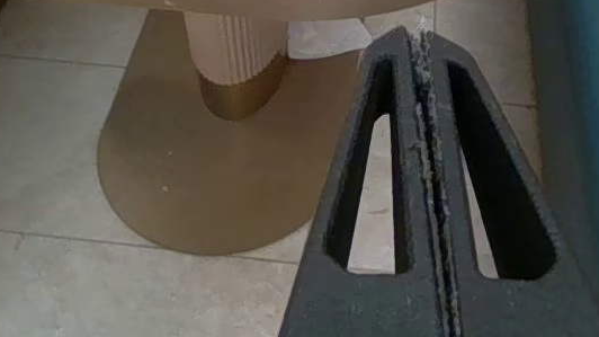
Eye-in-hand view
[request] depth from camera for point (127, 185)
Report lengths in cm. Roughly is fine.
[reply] The camera is 116 cm from point (127, 185).
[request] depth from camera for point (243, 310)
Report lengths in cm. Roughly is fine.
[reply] Maybe 104 cm.
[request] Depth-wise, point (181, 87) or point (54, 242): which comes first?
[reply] Point (54, 242) is the nearer one.
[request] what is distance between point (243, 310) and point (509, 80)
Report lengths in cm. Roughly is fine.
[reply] Around 63 cm.
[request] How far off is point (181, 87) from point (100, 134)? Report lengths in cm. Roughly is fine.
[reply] About 16 cm, straight-line.
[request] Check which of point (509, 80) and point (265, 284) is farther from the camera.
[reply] I'd go with point (509, 80).
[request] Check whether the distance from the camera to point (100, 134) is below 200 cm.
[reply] yes
